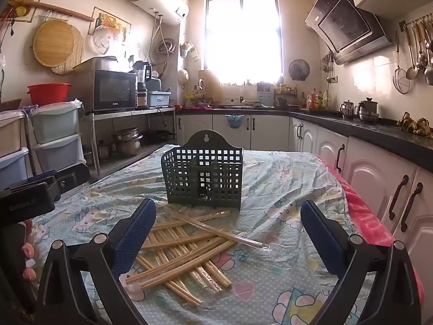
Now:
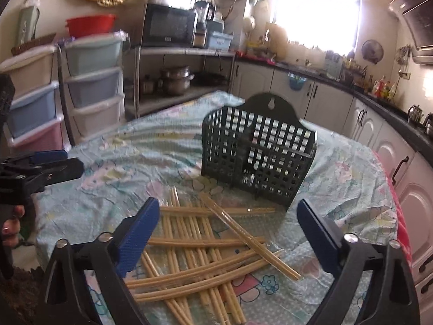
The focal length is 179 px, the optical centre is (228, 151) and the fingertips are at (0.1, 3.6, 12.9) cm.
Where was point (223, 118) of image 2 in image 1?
[174, 157]
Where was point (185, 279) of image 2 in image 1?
[174, 264]
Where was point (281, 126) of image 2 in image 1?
[217, 152]
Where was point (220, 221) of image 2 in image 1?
[191, 225]
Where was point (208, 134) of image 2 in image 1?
[166, 170]
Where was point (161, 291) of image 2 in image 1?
[159, 275]
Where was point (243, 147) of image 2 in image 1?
[194, 173]
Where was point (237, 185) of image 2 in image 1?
[197, 204]
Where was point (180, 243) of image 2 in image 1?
[165, 243]
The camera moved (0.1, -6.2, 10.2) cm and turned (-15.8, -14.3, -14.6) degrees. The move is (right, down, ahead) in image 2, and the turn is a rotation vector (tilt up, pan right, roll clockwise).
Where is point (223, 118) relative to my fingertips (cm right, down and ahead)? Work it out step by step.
In image 1: (174, 157)
Lens distortion: small
Corrected for the turn = (174, 157) rotated by (15.8, 14.3, 14.6) degrees = (225, 100)
Disparity in y = 100 - 118 = -18 px
Pixels from centre = 100 - 151 = -51 px
Depth = (focal length × move down - pixels from centre × move ahead) / disparity = (179 × (-6.2) - (-51) × 10.2) / (-18) = (-1109.8 - (-520.2)) / (-18) = -589.6 / (-18) = 32.8 cm
Right of the camera ≈ -0.9 cm
Down from the camera ≈ -6.3 cm
Offset = (right, down, depth) - fingertips = (-0.9, -6.3, 32.8) - (0.1, 3.6, 12.9) = (-1.0, -9.9, 19.9) cm
If I closed now, would that point be between the fingertips? no
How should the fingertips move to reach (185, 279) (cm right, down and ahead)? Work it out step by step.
In image 1: (174, 264)
Lens distortion: too large to triangulate
Depth ≈ 15.7 cm
Right of the camera ≈ -4.8 cm
Down from the camera ≈ 14.1 cm
Offset = (right, down, depth) - fingertips = (-4.8, 14.1, 15.7) - (0.1, 3.6, 12.9) = (-4.9, 10.5, 2.8) cm
If I closed now, would that point be between the fingertips? no
